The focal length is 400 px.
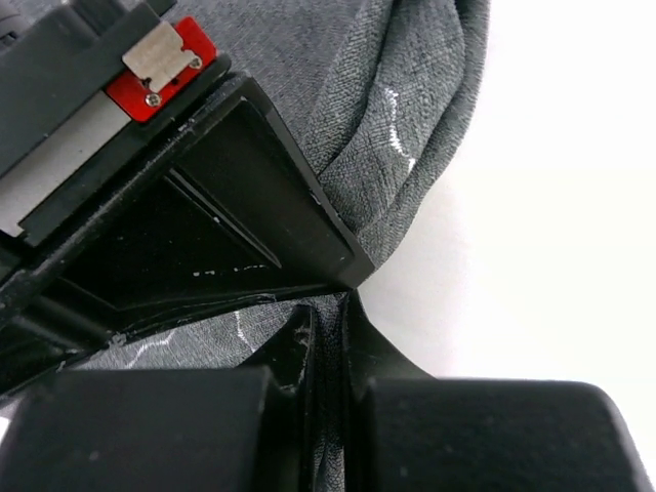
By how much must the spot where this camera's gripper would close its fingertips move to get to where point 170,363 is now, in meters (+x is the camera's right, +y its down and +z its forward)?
(-0.071, 0.033, 0.028)

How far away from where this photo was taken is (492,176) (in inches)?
5.14

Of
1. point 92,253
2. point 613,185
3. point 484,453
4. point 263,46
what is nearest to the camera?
point 484,453

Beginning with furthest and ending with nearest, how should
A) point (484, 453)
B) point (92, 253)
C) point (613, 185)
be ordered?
point (613, 185) > point (92, 253) > point (484, 453)

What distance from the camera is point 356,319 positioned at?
0.113 metres

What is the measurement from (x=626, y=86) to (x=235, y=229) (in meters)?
0.117

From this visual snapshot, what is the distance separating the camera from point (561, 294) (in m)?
0.125

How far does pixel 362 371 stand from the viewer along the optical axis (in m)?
0.078

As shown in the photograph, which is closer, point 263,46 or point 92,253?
point 92,253

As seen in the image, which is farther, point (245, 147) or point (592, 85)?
point (592, 85)

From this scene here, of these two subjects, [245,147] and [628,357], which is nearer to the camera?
[245,147]

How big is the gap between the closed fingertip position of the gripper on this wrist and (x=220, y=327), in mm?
50

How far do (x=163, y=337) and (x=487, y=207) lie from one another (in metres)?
0.145

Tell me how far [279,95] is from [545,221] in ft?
0.320

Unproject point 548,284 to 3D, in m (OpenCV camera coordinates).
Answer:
(0.068, 0.012, 0.126)

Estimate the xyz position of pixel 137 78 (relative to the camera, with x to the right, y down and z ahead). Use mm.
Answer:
(-31, -27, 64)

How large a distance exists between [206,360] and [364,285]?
0.077 metres

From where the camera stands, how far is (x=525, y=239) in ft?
0.420

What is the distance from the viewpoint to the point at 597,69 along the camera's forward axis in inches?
4.61

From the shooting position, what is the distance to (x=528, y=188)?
0.127 metres

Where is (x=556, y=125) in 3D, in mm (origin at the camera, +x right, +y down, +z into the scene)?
(68, -38, 122)

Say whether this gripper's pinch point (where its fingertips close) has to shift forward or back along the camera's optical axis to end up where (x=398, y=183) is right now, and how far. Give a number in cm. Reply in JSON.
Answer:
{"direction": "back", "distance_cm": 3.2}

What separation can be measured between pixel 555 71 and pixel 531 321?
78 mm

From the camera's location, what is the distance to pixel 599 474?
0.030 metres

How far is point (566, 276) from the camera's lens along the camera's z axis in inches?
4.89

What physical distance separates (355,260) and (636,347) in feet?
0.287

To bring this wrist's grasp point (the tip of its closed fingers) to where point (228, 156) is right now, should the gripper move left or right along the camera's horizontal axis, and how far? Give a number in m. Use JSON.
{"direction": "left", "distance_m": 0.020}
